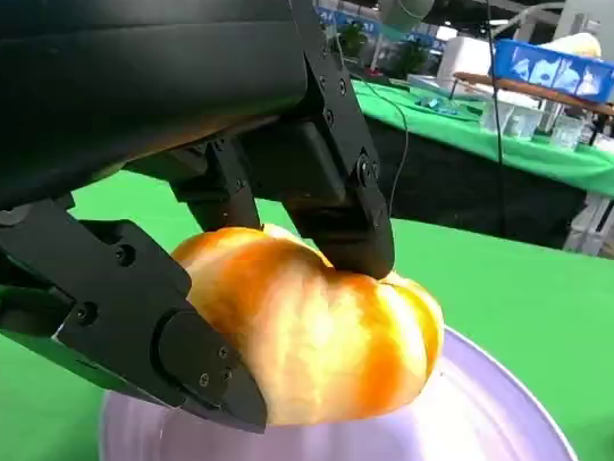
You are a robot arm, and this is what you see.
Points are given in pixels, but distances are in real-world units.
How far do you reckon the spot at pixel column 114, row 193 is from the spot at pixel column 190, row 437? Answer in a sentence.
They're about 10.8 inches apart.

Is it the spot at pixel column 260, row 26 or the spot at pixel column 190, row 437 that's closer to the camera? Answer in a sentence.
I'd say the spot at pixel column 260, row 26.

Is it more than 6 inches from the camera to the spot at pixel column 213, row 110? (Y/N)
N.

Compute the depth of the spot at pixel column 425, row 175 in camera coordinates. Answer in a sentence.
That's 32.0 inches.

Does the gap between the lens and the spot at pixel column 233, row 459 exceed 4 inches? (Y/N)
Y.

